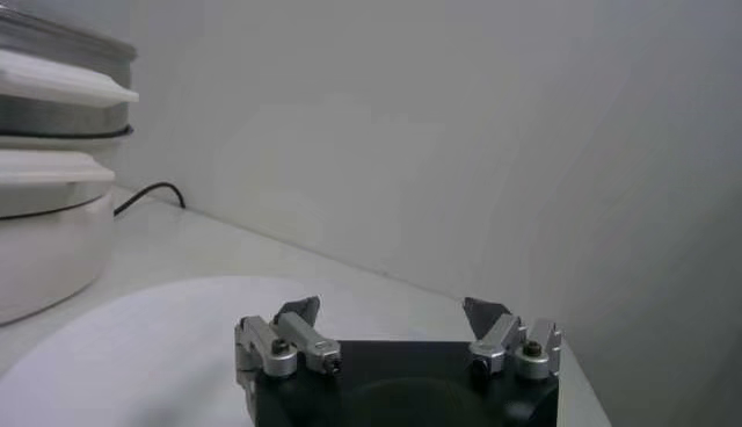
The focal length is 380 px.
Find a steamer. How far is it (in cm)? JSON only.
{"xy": [46, 71], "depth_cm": 22.0}
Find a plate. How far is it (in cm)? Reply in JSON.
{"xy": [140, 338], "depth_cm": 26.9}
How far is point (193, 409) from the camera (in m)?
0.24
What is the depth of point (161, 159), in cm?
58.9
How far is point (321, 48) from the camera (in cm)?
49.9
